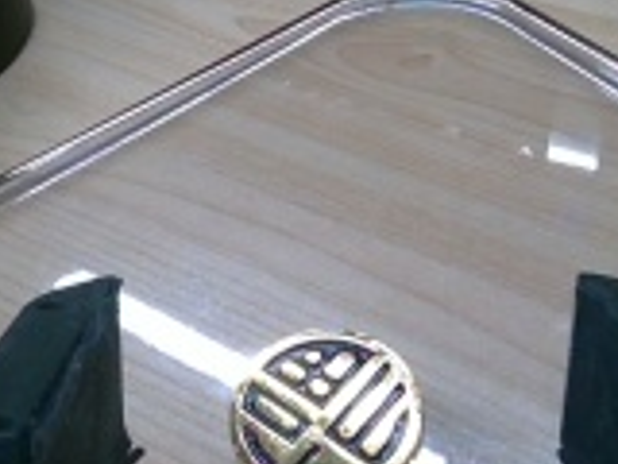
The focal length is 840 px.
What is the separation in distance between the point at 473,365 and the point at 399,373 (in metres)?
0.038

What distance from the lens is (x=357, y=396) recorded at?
5.58 inches

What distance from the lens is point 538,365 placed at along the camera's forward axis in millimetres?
175

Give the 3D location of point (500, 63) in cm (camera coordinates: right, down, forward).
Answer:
(5.3, -4.6, 23.9)

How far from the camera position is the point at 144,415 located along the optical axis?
178 mm

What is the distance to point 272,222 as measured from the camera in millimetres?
211

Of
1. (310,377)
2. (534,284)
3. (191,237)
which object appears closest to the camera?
(310,377)

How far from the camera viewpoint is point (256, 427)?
13.9 centimetres

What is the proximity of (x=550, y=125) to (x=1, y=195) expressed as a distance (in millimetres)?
148

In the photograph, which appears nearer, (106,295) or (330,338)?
(106,295)

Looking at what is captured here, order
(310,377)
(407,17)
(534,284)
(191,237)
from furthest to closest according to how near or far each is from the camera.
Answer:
(407,17), (191,237), (534,284), (310,377)

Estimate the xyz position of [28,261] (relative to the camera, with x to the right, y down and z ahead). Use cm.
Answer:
(-7.2, 0.8, 21.2)

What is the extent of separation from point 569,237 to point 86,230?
119mm

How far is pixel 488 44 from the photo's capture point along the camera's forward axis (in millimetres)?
245

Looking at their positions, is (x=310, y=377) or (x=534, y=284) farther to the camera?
(x=534, y=284)

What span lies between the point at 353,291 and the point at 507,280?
35 mm

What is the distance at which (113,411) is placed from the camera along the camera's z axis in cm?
9.2

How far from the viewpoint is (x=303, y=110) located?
23.7 cm

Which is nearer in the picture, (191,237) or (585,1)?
(191,237)

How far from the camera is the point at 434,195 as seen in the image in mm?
210

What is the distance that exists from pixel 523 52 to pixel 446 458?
0.126m

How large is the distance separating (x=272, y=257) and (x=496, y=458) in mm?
71

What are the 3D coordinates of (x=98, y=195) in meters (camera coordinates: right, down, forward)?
(-0.057, -0.010, 0.225)
